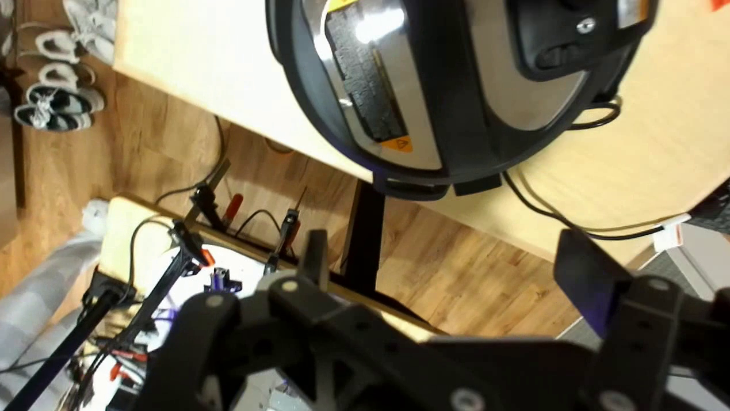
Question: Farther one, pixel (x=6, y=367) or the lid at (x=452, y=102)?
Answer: pixel (x=6, y=367)

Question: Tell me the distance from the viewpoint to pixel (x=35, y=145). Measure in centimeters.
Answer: 167.3 centimeters

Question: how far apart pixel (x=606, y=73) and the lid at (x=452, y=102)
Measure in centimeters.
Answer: 12.0 centimeters

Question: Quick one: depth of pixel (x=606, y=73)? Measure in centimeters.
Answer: 31.9 centimeters

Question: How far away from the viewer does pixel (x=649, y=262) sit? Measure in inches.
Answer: 66.6 inches

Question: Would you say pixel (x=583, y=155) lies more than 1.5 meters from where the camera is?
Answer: no

